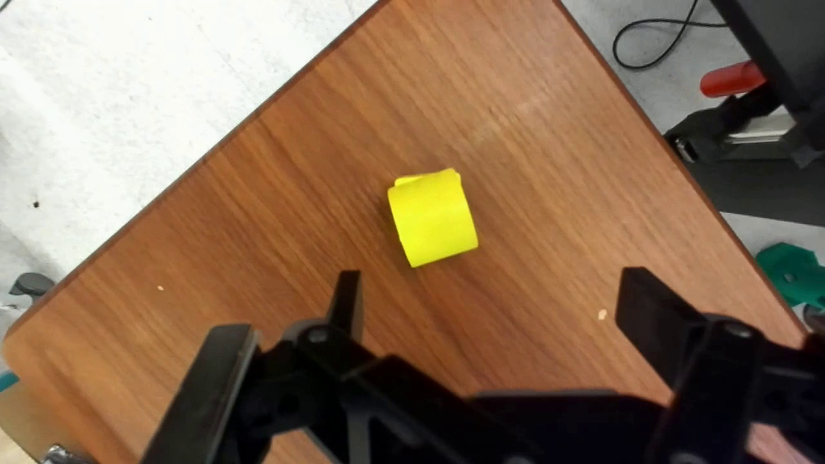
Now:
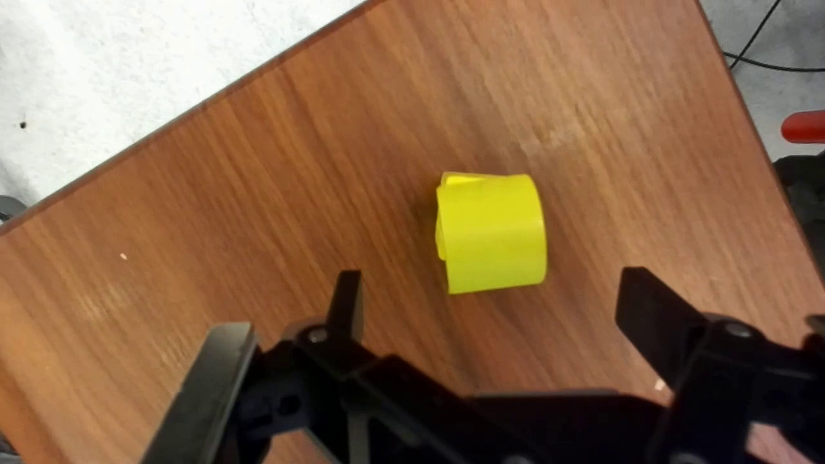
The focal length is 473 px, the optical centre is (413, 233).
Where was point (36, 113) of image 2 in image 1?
[46, 191]
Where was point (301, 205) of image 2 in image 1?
[292, 223]
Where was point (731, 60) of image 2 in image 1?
[680, 27]
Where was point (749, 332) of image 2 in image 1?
on the gripper
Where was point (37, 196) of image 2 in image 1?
[59, 266]
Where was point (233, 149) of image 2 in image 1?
[232, 188]
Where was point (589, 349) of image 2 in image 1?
[539, 297]
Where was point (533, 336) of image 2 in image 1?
[493, 294]
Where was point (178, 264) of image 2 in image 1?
[204, 286]
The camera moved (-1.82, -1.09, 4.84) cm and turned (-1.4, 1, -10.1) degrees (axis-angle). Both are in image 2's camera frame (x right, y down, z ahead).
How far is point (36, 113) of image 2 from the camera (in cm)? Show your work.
Match in image 1: (46, 191)
Lens distortion: small
Without the rotation = (46, 191) rotated by (1.4, -1, 10.1) degrees = (45, 113)
Disparity in x = 45 - 36 = 9 px, too small to triangulate
Depth by eye ~ 92.0 cm
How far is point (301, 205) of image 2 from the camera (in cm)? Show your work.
Match in image 1: (292, 223)
Lens distortion: small
Without the rotation = (292, 223) rotated by (1.4, -1, 10.1) degrees = (288, 189)
Disparity in y = 189 - 205 = -16 px
Pixels from centre = 189 - 233 = -44 px
Depth = (focal length * move down - pixels from centre * move ahead) / disparity = (473 * (-1.09) - (-44) * 4.84) / (-16) = (-515.57 - (-212.96)) / (-16) = -302.61 / (-16) = 18.9 cm
